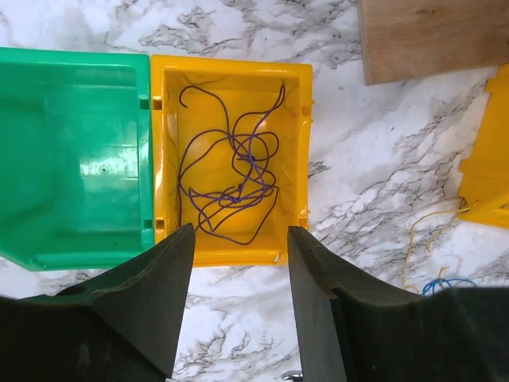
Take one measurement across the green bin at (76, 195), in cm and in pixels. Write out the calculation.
Physical size ~ 17.6 cm
Edges: (77, 52), (77, 267)
Size in the image = 267 - 52 = 215 px
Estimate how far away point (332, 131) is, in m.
0.324
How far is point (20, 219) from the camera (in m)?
0.250
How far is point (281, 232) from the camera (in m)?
0.306
